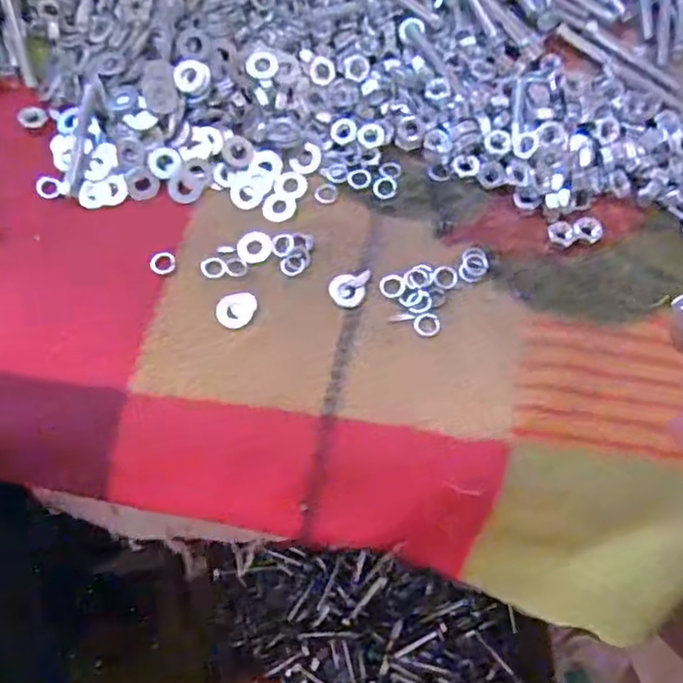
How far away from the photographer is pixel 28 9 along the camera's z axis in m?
0.34

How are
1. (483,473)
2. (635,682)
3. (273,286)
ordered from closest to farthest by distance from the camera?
(483,473)
(273,286)
(635,682)

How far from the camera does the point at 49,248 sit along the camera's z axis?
1.015 feet

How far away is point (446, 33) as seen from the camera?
0.33 m

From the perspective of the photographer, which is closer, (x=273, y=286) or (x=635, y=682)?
(x=273, y=286)

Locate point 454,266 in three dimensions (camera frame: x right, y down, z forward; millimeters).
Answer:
(54, -36, 299)

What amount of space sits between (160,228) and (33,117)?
3.80 inches

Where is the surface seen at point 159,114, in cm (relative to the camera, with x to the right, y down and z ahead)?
(-9.4, -11.7, 31.9)

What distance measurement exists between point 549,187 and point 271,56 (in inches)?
6.27

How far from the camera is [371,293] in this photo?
0.30 metres

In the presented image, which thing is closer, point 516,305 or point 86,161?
point 516,305

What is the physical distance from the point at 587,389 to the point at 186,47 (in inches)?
10.22

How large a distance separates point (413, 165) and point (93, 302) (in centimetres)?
17.3

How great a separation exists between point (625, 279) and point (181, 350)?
0.21 metres

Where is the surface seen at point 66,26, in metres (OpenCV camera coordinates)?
(-0.151, -0.173, 0.341)

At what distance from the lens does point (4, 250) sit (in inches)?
12.10

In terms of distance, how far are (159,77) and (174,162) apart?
4.3cm

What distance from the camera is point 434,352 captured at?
0.933ft

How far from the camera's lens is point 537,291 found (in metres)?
0.29

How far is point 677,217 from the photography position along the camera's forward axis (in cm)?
30.5

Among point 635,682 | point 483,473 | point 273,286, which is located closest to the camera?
point 483,473

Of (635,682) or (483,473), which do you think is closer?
(483,473)

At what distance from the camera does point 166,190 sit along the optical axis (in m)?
0.32
